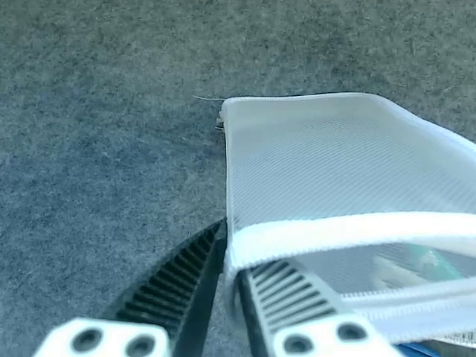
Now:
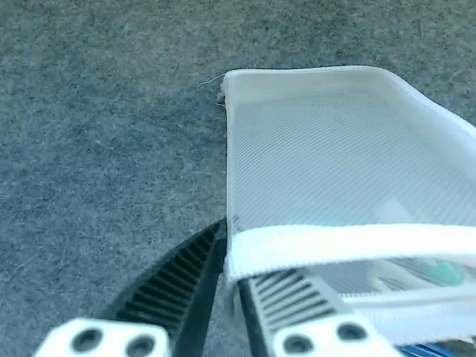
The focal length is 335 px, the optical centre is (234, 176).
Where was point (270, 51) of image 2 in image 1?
[270, 68]
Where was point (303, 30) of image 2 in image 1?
[301, 48]
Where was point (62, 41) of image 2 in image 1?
[72, 58]
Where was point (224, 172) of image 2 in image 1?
[226, 182]
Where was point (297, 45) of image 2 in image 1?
[296, 63]
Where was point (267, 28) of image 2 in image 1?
[267, 46]
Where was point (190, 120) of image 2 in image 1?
[194, 133]
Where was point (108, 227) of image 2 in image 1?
[114, 235]
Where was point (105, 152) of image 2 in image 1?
[112, 163]
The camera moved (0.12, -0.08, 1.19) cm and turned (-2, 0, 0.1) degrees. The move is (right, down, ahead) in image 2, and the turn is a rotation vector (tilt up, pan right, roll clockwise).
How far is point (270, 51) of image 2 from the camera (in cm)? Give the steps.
Match in image 1: (270, 68)
Lens distortion: small
Without the rotation = (270, 68) rotated by (2, 0, -0.1) degrees = (270, 55)
Parallax in y = 55 − 51 = 4 px, too small to triangulate
Depth ≈ 29.6 cm
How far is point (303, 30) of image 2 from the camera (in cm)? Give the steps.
Match in image 1: (301, 48)
Lens distortion: small
Without the rotation = (301, 48) rotated by (2, 0, -0.1) degrees = (302, 34)
Parallax in y = 34 − 30 = 4 px, too small to triangulate
Depth ≈ 29.9 cm
